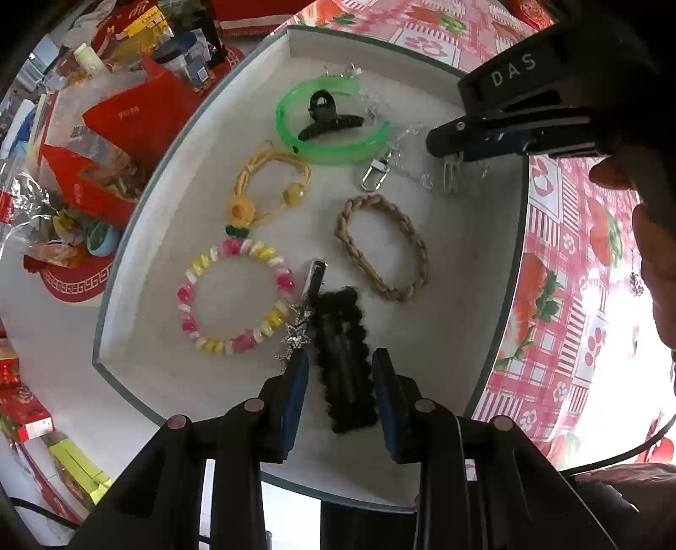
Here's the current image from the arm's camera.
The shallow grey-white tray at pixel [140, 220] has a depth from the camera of 0.116 m.
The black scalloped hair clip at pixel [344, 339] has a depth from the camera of 0.132 m.
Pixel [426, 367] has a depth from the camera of 0.141 m.
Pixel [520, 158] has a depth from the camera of 0.134 m.
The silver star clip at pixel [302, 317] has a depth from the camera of 0.135 m.
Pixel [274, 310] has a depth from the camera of 0.134 m.
